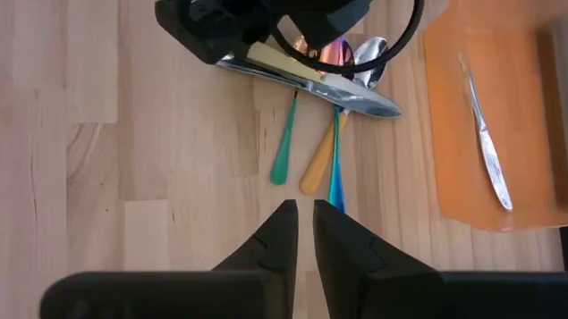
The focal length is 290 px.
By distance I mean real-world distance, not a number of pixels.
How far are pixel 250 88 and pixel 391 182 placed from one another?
0.193m

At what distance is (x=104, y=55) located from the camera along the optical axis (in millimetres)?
291

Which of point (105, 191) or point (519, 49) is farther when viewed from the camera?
point (519, 49)

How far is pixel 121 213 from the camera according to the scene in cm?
28.0

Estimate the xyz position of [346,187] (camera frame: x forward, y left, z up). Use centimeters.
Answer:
(32.5, -7.0, -3.1)

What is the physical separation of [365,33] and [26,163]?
383mm

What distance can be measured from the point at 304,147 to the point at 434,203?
0.559 ft

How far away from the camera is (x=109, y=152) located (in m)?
0.284

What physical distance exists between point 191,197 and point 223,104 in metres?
0.102

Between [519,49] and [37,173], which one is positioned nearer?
[37,173]

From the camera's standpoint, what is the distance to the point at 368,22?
0.350 meters

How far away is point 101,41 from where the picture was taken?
0.957ft

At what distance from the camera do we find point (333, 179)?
321 millimetres

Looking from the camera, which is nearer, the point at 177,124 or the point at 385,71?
the point at 177,124

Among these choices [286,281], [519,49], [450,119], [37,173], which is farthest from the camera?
[519,49]

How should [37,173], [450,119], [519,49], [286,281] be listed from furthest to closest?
[519,49] > [450,119] > [37,173] > [286,281]

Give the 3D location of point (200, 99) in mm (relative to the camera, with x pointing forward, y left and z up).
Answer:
(304, 88, 63)

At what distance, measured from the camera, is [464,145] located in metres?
0.299

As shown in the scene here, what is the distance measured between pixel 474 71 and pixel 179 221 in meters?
0.398

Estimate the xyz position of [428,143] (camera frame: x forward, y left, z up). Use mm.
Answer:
(349, -173, 19)

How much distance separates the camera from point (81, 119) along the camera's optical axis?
28.2 cm

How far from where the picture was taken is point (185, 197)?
0.960 ft

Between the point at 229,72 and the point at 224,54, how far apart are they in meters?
0.101
